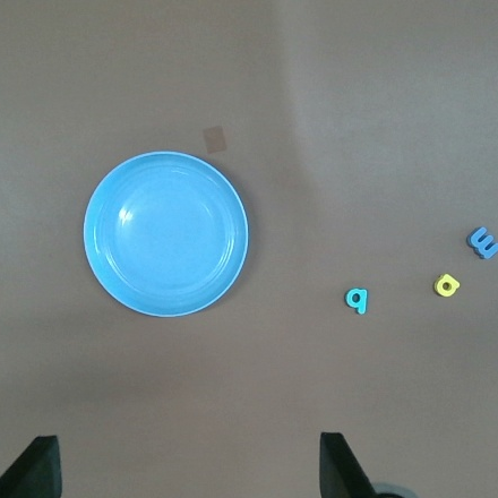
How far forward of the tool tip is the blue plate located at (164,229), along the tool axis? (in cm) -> Approximately 39cm
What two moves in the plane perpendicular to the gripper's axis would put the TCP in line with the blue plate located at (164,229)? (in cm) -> 6cm to the left, then 9cm up
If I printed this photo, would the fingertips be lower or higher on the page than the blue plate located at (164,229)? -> Lower
